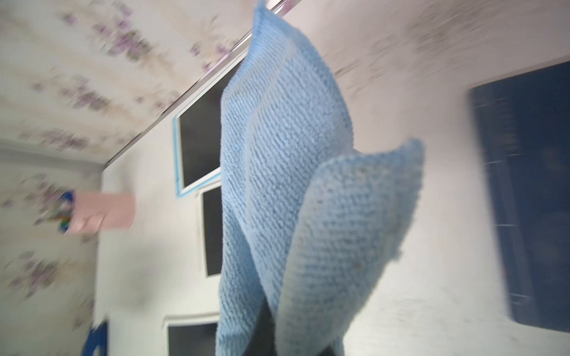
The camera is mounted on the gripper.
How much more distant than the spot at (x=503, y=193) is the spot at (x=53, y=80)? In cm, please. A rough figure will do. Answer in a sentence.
The additional distance from the camera to the spot at (x=53, y=80), beyond the spot at (x=503, y=193), is 27 cm.
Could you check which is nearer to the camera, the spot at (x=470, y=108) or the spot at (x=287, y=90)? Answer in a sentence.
Weighing the spot at (x=470, y=108) against the spot at (x=287, y=90) for camera distance, the nearer is the spot at (x=287, y=90).
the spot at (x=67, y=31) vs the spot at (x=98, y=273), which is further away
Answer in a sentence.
Of the spot at (x=67, y=31) and the spot at (x=98, y=273), the one sitting further away is the spot at (x=98, y=273).
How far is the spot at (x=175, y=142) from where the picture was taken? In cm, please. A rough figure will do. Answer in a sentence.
The camera sees the spot at (x=175, y=142) at a depth of 47 cm.
